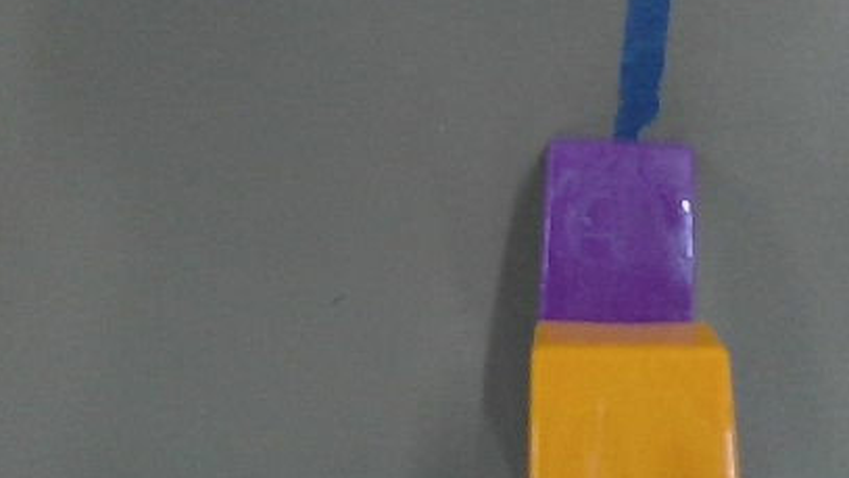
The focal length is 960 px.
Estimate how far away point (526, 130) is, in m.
0.22
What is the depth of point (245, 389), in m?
0.23
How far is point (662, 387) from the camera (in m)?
0.15
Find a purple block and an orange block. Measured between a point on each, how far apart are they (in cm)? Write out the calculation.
Purple block: at (618, 253), depth ≈ 19.1 cm
Orange block: at (631, 476), depth ≈ 14.6 cm
Gap in the image plane ≈ 2.7 cm
Depth gap = 19.1 − 14.6 = 4.5 cm
Distance = √(gap in the image plane² + depth gap²) = √(2.7² + 4.5²) = 5.2 cm
